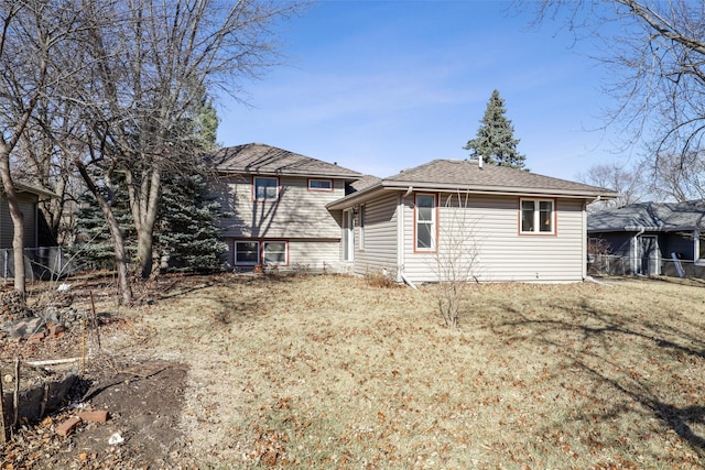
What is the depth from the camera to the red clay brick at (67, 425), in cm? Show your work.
Edge pixels: (58, 435), (77, 416)
Actual size across the line of sight ≈ 24.3 cm
Size in the image = √((77 - 58)² + (435 - 416)²) = 27 px
Focal length ≈ 430 px
Depth = focal length · actual size / size in the image = 430 · 24.3 / 27 = 387.0 cm
